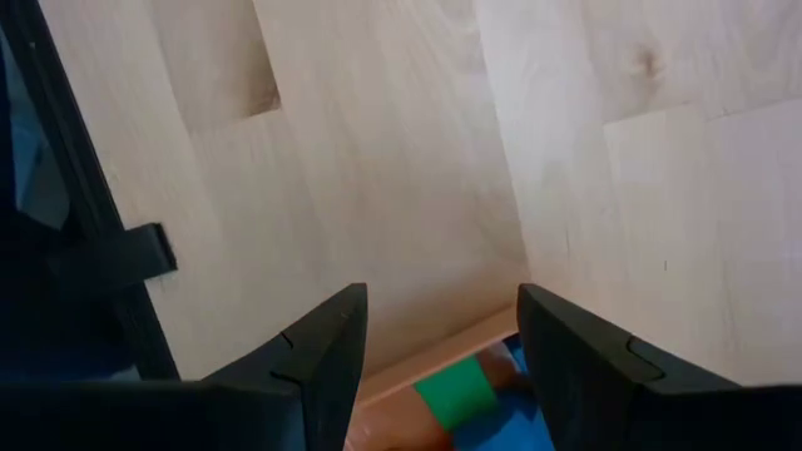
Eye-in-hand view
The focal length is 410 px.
To reach the horizontal middle of the picture, the blue block at (526, 424) must slide left.
The position of the blue block at (526, 424), relative to the green block at (454, 391) in the camera's left/right, up/down and forward/back directions, is 3 cm to the right, 1 cm down and 1 cm back.
